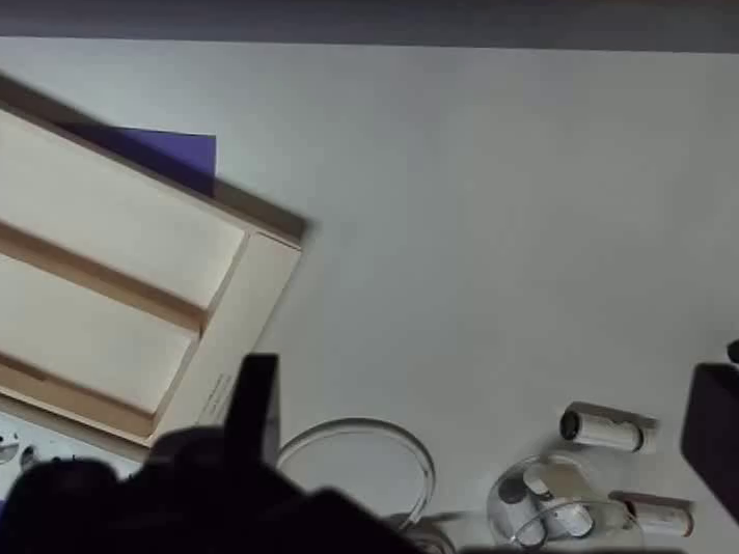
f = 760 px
**The surface at (617, 298) — depth?**
roughly 586 millimetres

**Depth to the surface at (259, 128), please.**
roughly 494 millimetres

**From this vantage point, how far off is the wooden tray at (23, 293)?**
roughly 508 millimetres

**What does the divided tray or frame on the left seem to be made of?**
Light-coloured wood

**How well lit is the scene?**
The scene is rather dim, with the dark shapes at the bottom almost completely black.

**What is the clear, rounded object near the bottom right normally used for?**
It looks like a container, normally used for holding things.

